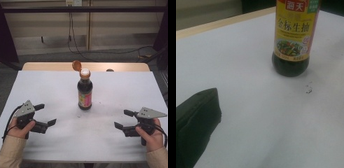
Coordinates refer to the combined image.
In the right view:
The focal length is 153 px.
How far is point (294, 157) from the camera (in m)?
0.162
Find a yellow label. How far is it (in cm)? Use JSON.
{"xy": [296, 37], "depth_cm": 21.3}
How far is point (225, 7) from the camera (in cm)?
160.9
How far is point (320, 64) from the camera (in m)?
0.303
